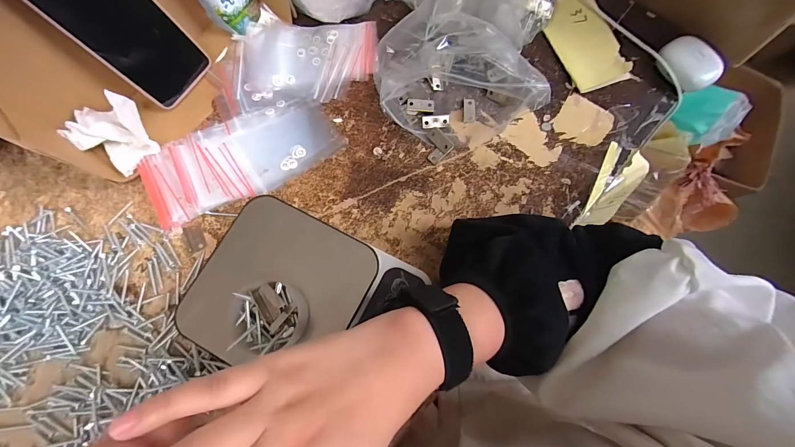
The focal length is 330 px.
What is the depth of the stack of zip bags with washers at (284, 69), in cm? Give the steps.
Edges: (211, 75), (375, 51)
Physical size ~ 19.0 cm
Size in the image = sqrt((375 - 211)**2 + (75 - 51)**2) = 166 px
Depth = focal length * physical size / size in the image = 330 * 19.0 / 166 = 37.8 cm
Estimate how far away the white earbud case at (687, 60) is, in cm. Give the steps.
Edges: (678, 37), (710, 85)
Physical size ~ 6.2 cm
Size in the image = sqrt((710 - 678)**2 + (85 - 37)**2) = 58 px
Depth = focal length * physical size / size in the image = 330 * 6.2 / 58 = 35.3 cm
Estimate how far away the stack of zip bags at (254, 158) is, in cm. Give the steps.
Edges: (148, 194), (332, 121)
Physical size ~ 20.5 cm
Size in the image = sqrt((332 - 148)**2 + (194 - 121)**2) = 198 px
Depth = focal length * physical size / size in the image = 330 * 20.5 / 198 = 34.2 cm
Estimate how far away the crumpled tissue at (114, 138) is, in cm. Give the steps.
Edges: (74, 110), (137, 165)
Physical size ~ 8.6 cm
Size in the image = sqrt((137 - 74)**2 + (165 - 110)**2) = 84 px
Depth = focal length * physical size / size in the image = 330 * 8.6 / 84 = 33.8 cm
